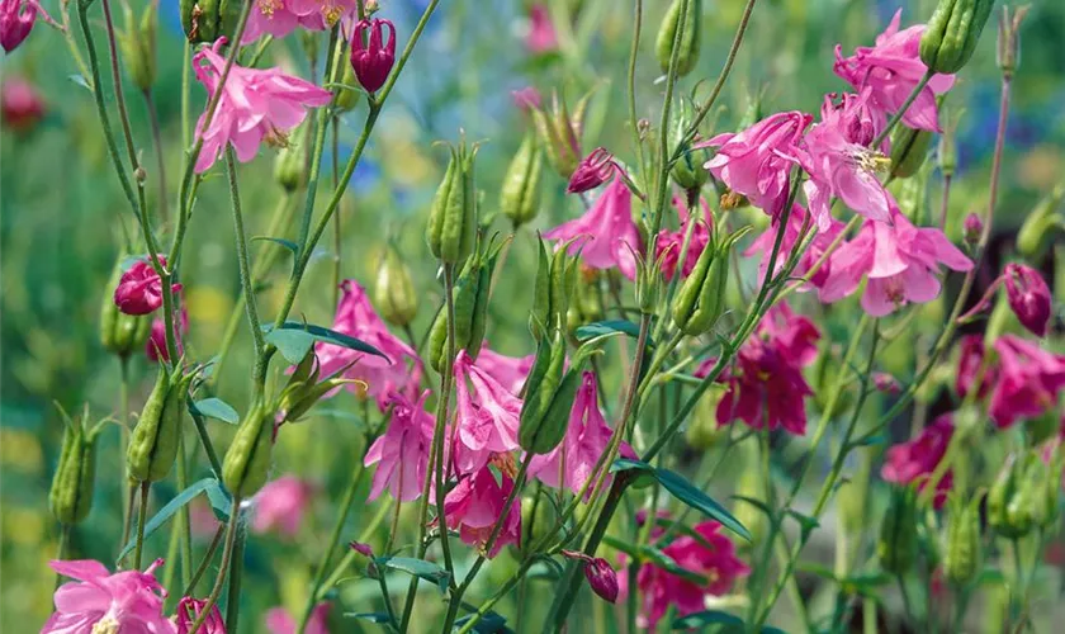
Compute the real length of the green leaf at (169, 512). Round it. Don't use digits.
two centimetres
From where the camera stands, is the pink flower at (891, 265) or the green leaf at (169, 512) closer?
the green leaf
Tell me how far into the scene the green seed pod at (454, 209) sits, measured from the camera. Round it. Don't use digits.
thirty-nine centimetres
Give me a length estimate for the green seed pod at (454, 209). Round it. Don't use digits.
two centimetres
